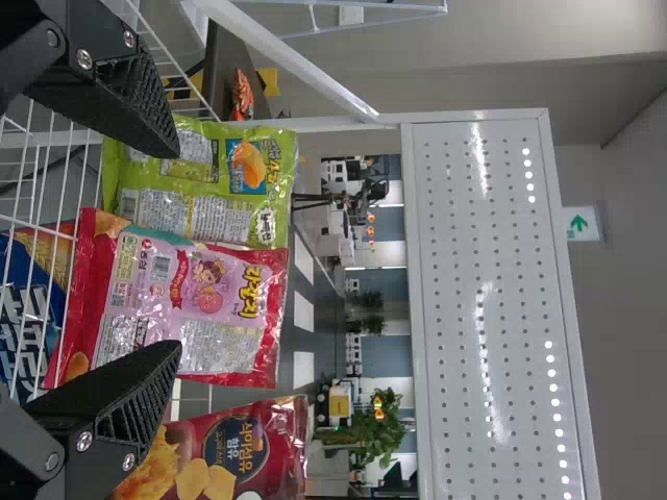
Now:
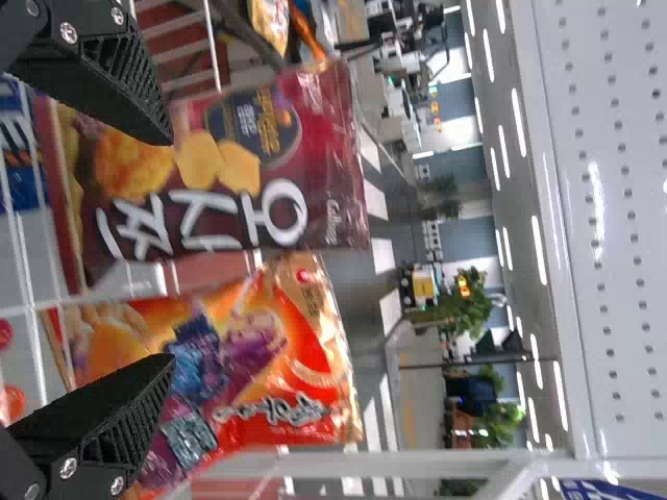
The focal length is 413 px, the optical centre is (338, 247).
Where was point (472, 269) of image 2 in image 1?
[389, 390]
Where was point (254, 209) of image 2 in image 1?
out of view
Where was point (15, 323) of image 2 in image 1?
out of view
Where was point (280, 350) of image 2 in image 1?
out of view
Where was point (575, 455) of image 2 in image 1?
out of view
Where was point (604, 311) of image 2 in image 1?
out of view
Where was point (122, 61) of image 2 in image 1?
on the gripper
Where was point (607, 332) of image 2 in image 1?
out of view
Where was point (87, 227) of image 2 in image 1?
out of view
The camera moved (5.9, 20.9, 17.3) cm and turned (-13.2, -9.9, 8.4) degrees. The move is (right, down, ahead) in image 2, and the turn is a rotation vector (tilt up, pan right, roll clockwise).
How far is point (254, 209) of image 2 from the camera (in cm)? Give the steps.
In image 1: out of view, so can't triangulate
Depth ≈ 31.1 cm
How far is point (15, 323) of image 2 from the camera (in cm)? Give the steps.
In image 1: out of view, so can't triangulate
Depth ≈ 30.9 cm
